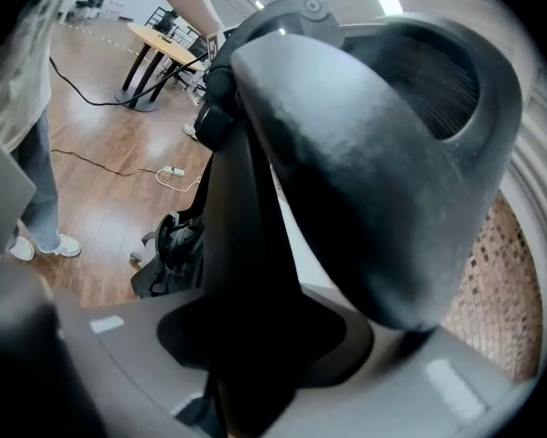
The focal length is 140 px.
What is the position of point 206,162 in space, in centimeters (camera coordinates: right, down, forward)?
(-84.7, -71.7, 158.5)

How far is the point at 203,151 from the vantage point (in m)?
1.623

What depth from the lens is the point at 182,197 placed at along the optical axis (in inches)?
43.52

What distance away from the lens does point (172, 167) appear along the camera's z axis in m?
1.113

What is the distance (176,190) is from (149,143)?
56.9 cm

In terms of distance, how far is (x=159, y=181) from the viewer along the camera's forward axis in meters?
0.950

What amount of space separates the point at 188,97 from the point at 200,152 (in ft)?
5.098

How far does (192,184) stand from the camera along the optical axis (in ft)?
4.149

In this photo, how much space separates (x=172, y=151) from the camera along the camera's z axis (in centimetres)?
117.5

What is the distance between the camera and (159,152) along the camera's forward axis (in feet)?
3.381

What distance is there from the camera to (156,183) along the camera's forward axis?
3.029 ft

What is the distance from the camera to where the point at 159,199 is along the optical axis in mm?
908

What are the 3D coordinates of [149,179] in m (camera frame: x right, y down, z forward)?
(-1.003, -0.318, 0.881)

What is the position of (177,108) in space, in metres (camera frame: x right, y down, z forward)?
(-1.414, -1.637, 1.472)
